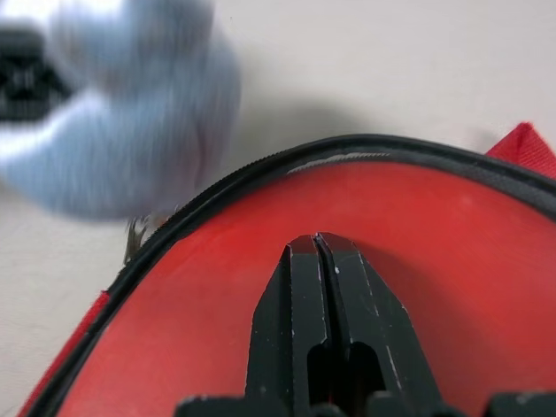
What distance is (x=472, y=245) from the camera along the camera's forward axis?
0.339ft

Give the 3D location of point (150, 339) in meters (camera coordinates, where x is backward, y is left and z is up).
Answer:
(-0.098, 0.036, -0.037)

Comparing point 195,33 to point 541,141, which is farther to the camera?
point 541,141

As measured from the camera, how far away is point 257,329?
0.214 feet

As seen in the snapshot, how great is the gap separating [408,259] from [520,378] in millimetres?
37

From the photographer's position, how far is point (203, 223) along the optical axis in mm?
115

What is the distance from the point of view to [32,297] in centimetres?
13.8

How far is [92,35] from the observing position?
0.251 feet

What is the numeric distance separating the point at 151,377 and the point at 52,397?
31mm

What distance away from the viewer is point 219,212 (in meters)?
0.12

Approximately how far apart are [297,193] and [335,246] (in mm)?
36

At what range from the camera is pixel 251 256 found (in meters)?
0.10

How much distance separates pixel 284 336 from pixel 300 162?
7.6 centimetres

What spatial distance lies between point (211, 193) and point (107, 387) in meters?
0.06

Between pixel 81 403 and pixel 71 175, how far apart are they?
0.06 m

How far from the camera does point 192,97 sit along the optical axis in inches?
3.62

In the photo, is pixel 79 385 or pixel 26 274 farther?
pixel 26 274

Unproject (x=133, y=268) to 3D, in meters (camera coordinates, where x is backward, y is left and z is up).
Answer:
(-0.111, 0.046, -0.019)

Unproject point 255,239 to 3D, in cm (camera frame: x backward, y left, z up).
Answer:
(-10.9, 0.7, -1.0)

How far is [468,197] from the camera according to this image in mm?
112

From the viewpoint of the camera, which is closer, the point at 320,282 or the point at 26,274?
the point at 320,282

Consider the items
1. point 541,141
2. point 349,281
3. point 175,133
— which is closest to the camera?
point 349,281

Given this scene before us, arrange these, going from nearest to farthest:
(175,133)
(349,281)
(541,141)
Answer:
(349,281)
(175,133)
(541,141)
